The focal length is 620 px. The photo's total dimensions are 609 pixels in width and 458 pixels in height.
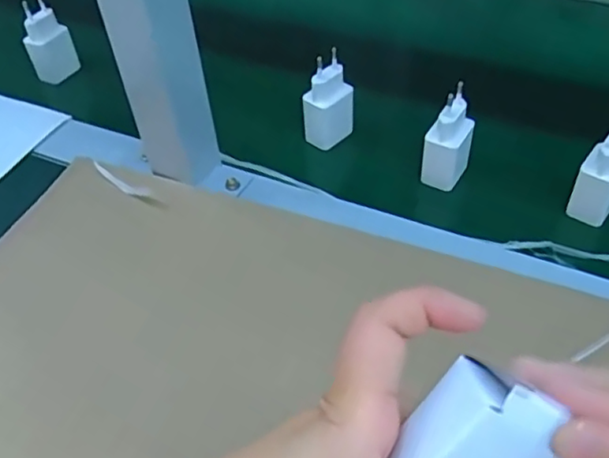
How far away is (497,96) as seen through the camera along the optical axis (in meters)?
0.651

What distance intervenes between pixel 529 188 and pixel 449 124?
98mm

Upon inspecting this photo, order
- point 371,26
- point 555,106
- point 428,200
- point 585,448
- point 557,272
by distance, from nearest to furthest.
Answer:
point 585,448, point 557,272, point 428,200, point 555,106, point 371,26

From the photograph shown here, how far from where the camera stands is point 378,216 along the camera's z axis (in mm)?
468

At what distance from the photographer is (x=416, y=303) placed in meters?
0.199

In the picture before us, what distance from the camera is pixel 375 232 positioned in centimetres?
45.3

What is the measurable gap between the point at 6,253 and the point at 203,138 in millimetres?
162

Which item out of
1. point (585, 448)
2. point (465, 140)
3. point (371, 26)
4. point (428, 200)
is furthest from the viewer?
point (371, 26)

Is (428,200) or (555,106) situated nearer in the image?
(428,200)

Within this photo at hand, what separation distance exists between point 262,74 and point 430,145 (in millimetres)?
404

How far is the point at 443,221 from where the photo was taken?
0.529 metres

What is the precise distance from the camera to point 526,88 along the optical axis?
64.2 cm

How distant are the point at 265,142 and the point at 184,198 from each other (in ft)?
1.292

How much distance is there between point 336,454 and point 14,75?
0.881 metres

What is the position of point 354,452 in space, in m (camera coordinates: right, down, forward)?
(0.014, 0.064, 0.177)

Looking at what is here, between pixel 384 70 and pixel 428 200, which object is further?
pixel 384 70

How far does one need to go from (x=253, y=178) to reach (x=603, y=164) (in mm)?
257

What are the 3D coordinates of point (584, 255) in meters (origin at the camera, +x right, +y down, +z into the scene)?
(0.195, 0.018, 0.427)

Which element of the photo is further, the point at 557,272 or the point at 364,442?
the point at 557,272

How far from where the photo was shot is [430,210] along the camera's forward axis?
1.744 ft

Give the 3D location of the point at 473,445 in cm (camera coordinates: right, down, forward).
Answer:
(4.7, 6.1, 17.2)

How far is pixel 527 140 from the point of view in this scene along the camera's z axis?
0.500 meters

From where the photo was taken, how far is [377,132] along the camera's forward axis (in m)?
0.633
